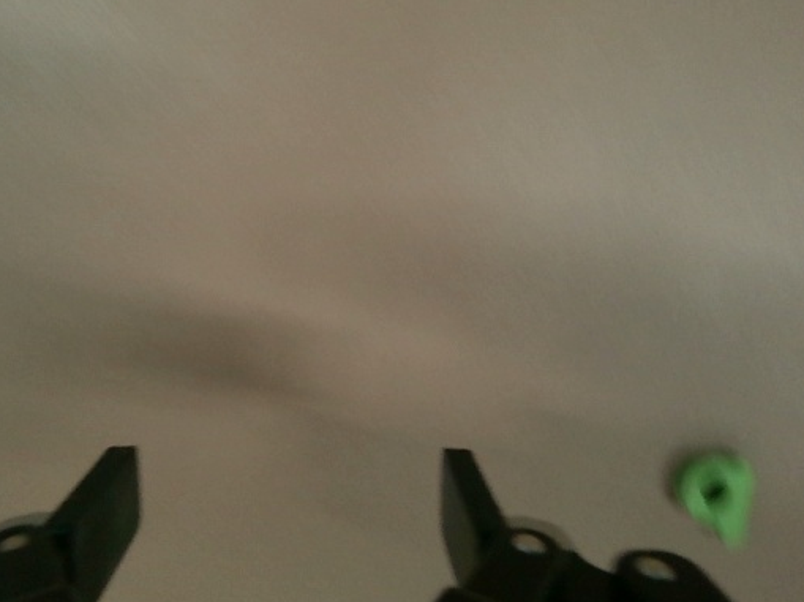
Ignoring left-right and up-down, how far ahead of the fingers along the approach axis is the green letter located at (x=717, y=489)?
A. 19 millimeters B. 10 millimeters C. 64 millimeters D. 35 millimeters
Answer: C
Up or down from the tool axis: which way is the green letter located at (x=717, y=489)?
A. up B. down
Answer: B
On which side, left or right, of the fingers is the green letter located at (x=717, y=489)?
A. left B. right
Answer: B
